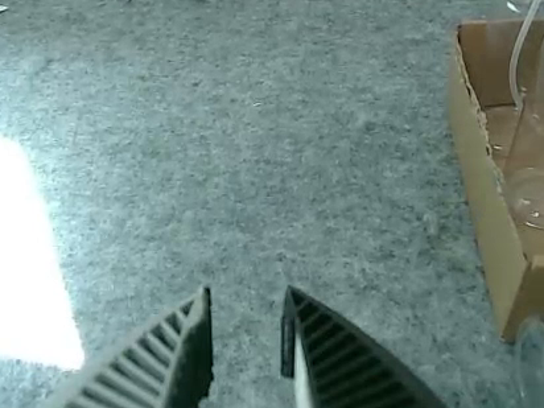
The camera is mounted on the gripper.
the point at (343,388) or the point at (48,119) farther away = point at (48,119)
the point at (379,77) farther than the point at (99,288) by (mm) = 95
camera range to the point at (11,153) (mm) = 357
